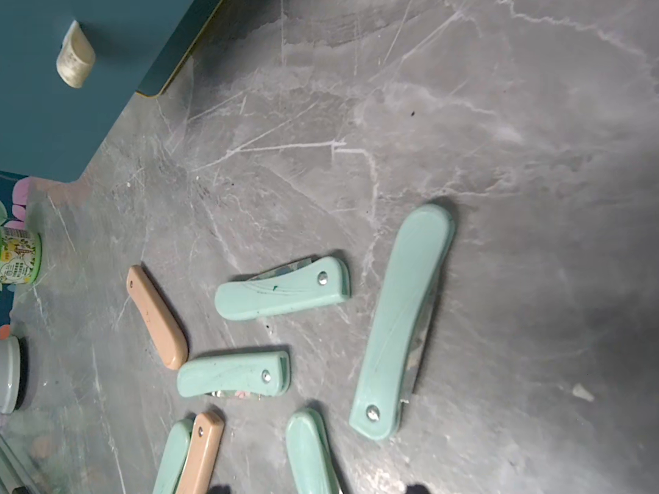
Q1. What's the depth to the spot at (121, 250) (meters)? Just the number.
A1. 0.352

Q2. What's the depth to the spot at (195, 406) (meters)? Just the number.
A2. 0.262

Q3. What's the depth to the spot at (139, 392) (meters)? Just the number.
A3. 0.306

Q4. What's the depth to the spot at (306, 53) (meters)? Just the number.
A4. 0.241

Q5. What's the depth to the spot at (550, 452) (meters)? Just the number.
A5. 0.141

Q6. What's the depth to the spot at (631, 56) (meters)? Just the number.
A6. 0.146

